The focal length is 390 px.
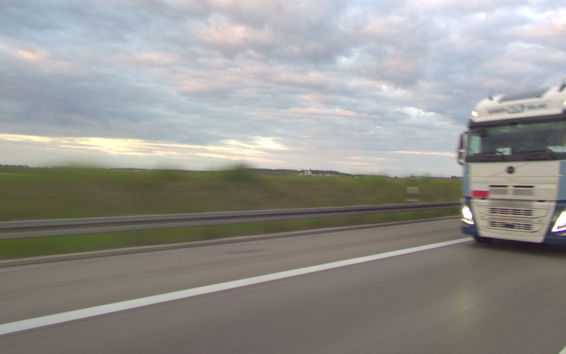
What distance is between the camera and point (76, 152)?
1048 centimetres

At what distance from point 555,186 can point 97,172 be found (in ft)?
37.8

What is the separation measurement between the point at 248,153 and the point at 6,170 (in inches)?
289

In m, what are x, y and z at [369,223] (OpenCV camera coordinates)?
(3.05, 1.60, 13.85)

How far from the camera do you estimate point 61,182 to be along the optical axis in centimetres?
1005

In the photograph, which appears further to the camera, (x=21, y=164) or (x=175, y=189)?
(x=175, y=189)

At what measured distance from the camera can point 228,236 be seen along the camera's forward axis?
10.1m

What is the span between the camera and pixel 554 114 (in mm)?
8623

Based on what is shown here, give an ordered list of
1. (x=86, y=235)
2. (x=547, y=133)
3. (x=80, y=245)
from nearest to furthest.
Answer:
1. (x=80, y=245)
2. (x=86, y=235)
3. (x=547, y=133)

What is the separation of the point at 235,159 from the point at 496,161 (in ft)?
27.9

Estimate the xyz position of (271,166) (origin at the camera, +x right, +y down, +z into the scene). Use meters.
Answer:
(-0.46, -0.41, 15.29)

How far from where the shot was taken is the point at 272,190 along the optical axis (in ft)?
48.2

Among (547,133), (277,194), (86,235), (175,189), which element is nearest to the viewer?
(86,235)

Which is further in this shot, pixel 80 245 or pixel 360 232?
pixel 360 232

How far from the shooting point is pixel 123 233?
8924mm

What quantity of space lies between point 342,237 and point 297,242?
5.00 ft

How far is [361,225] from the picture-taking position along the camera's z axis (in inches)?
522

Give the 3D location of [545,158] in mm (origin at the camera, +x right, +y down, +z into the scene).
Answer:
(5747, -390, 8696)

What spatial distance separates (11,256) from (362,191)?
14.4m

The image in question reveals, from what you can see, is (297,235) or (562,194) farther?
(297,235)

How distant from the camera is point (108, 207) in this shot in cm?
1018

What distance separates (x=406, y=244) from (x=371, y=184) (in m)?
9.60

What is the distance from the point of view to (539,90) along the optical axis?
30.6 feet
